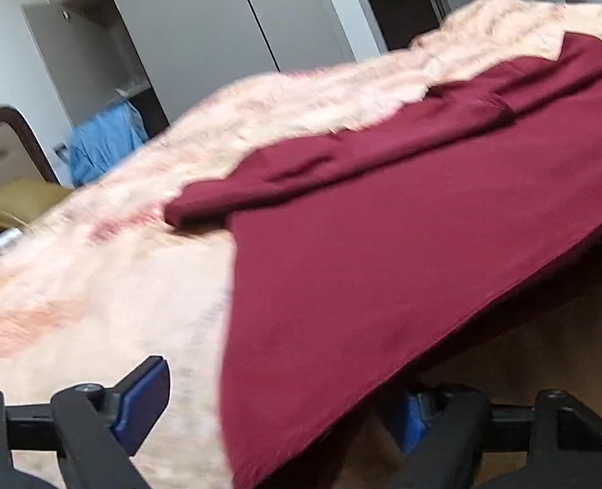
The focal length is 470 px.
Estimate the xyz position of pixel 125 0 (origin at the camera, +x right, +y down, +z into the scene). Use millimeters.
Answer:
(-1171, -1677, 2755)

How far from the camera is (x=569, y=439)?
8.0cm

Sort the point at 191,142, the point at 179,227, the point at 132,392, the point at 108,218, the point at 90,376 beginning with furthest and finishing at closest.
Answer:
1. the point at 191,142
2. the point at 108,218
3. the point at 179,227
4. the point at 90,376
5. the point at 132,392

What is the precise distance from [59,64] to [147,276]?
304.5 centimetres

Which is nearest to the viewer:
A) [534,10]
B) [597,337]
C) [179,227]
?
[597,337]

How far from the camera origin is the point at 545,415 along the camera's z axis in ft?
0.28

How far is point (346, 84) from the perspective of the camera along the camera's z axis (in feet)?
3.85

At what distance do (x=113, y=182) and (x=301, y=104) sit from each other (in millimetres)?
505

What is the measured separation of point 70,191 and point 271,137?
1280mm

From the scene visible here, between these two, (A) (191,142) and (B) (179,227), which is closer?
(B) (179,227)

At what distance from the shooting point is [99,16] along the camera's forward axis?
10.604ft

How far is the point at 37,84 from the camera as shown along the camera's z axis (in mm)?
2456

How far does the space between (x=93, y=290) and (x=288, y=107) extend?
90.0 centimetres

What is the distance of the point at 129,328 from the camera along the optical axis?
286 mm

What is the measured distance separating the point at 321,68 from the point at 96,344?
2881 millimetres

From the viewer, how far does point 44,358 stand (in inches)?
11.46

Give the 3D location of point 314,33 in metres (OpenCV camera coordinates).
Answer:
(0.101, -1.344, 2.807)

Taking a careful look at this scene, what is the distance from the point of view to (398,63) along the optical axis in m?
1.21

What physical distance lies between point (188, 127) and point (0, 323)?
1.26 m

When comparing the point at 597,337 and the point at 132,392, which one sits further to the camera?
the point at 597,337

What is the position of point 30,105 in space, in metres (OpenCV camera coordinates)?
(-1.577, -0.830, 2.358)

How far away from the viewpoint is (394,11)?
13.078ft

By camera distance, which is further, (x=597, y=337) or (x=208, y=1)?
(x=208, y=1)
